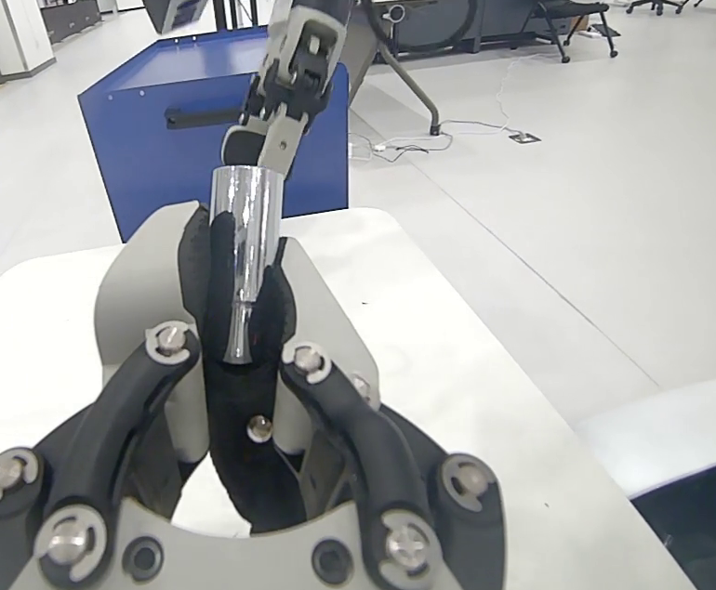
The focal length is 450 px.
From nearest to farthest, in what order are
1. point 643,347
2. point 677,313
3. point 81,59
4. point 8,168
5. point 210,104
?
point 210,104, point 643,347, point 677,313, point 8,168, point 81,59

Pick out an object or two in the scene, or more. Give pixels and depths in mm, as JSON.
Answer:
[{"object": "lock", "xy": [244, 212], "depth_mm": 118}]

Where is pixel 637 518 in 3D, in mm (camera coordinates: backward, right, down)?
(-352, 184, 149)

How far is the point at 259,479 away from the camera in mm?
110

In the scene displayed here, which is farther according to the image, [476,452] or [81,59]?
[81,59]

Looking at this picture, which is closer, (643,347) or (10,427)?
(10,427)

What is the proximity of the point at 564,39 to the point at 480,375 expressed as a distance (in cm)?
493.8

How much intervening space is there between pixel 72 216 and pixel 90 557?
7.593 ft

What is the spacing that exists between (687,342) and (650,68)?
3226 mm

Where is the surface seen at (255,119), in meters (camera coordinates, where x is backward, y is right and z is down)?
(-0.306, -0.071, -0.127)

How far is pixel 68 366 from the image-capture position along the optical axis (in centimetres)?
43.0

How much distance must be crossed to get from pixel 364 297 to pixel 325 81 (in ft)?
0.942

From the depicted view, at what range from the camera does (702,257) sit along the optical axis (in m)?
1.755

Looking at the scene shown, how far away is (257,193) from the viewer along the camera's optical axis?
12.0 centimetres

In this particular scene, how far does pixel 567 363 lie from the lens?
1347 mm

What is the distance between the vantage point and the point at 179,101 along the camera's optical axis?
23.47 inches

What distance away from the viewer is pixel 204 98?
0.602 metres

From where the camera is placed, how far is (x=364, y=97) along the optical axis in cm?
338.6
